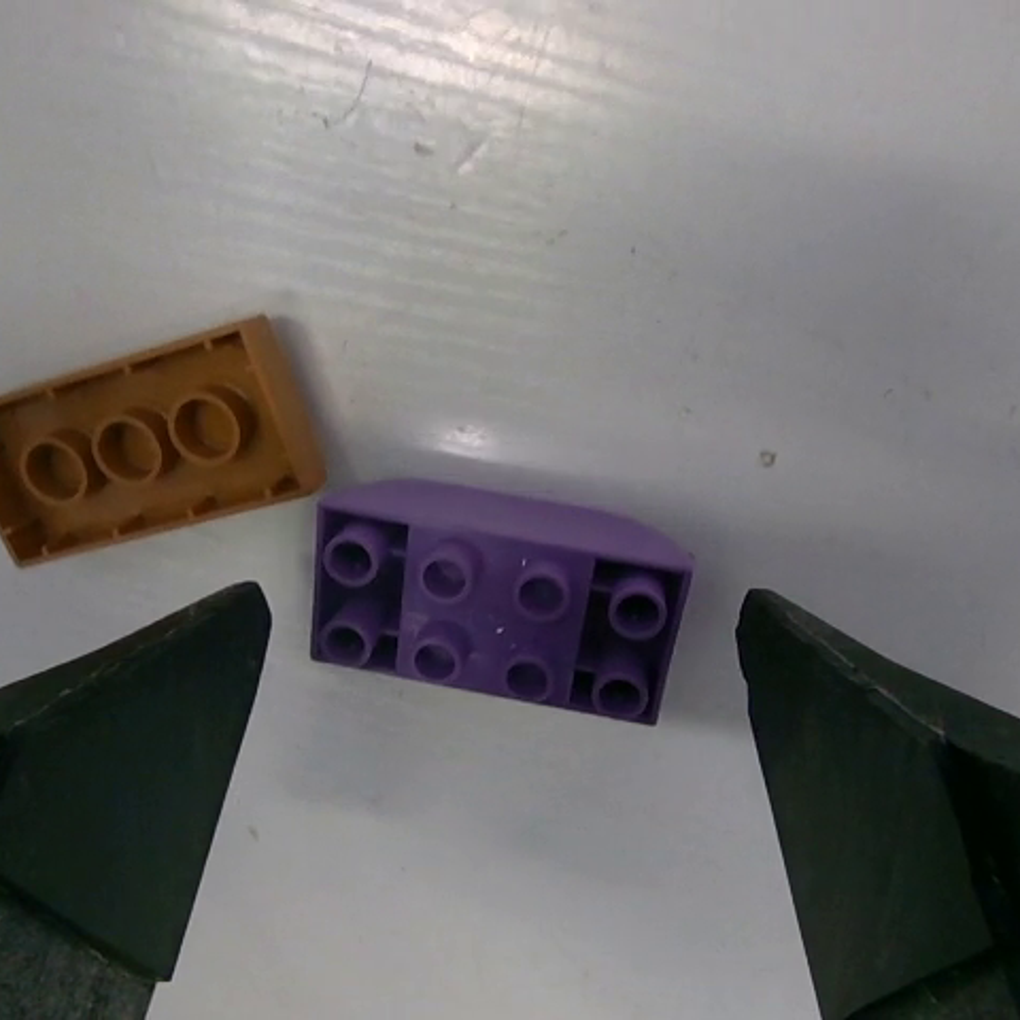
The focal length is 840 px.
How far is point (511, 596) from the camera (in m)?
0.136
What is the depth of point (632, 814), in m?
0.170
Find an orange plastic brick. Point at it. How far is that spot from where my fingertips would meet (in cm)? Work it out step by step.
Where the fingertips would meet: pixel (499, 609), depth ≈ 14.9 cm
Orange plastic brick: pixel (179, 434), depth ≈ 14.1 cm
Forward = object depth − fingertip depth = 14.1 − 14.9 = -0.8 cm
Right of the fingertips ≈ -5.4 cm
Down from the fingertips ≈ -3.0 cm
Straight-line distance = √(forward² + right² + down²) = √((-0.8)² + (-5.4)² + (-3.0)²) = 6.2 cm
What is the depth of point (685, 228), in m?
0.129
